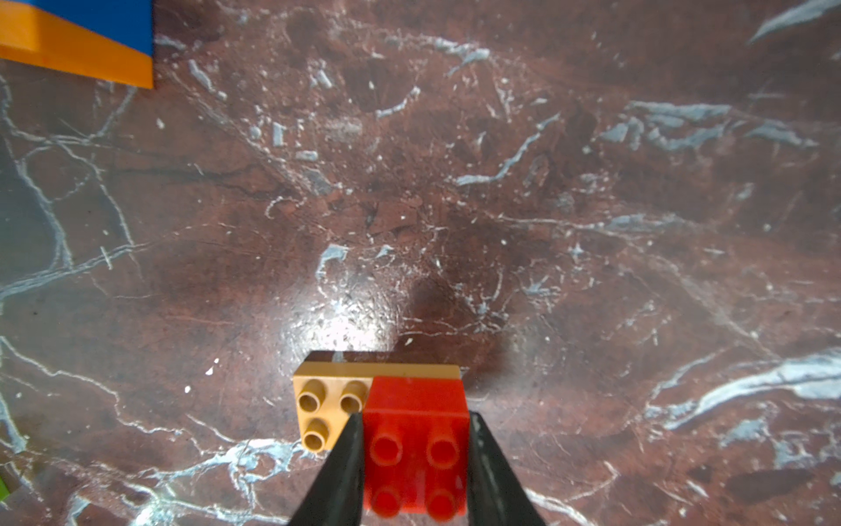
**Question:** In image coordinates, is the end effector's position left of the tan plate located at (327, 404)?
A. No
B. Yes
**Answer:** A

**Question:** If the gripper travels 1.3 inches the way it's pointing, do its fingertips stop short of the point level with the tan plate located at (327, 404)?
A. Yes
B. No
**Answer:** B

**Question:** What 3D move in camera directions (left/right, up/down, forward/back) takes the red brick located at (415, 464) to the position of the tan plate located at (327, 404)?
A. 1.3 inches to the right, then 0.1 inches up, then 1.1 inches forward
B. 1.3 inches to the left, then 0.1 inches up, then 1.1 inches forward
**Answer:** B

